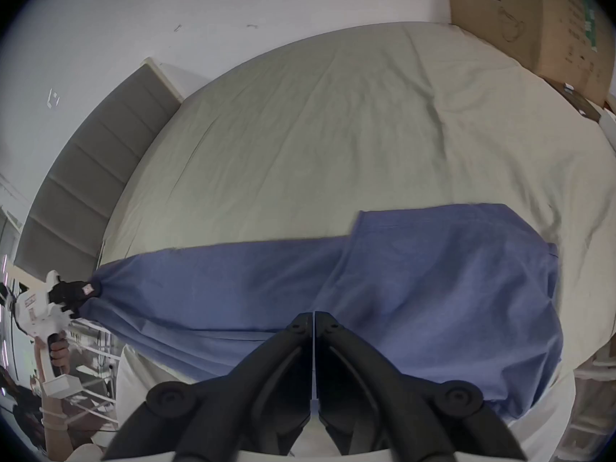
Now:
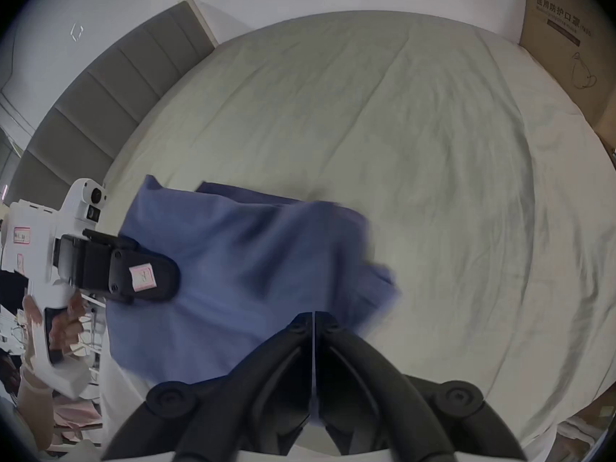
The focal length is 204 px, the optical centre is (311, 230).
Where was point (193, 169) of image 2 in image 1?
[172, 218]
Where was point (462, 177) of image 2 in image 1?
[368, 164]
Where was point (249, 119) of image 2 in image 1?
[208, 166]
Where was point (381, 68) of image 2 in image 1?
[305, 95]
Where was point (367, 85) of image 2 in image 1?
[292, 114]
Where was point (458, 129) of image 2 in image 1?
[366, 126]
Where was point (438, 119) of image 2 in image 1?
[348, 124]
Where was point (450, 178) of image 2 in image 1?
[356, 169]
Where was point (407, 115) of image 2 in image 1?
[322, 130]
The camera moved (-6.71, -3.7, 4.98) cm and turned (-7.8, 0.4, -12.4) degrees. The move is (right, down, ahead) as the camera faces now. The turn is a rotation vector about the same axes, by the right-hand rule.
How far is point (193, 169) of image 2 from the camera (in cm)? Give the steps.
Match in image 1: (172, 218)
Lens distortion: too large to triangulate
Estimated depth ≈ 26.0 cm
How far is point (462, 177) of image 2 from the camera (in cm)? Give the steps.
Match in image 1: (368, 164)
Lens distortion: too large to triangulate
Estimated depth ≈ 16.1 cm
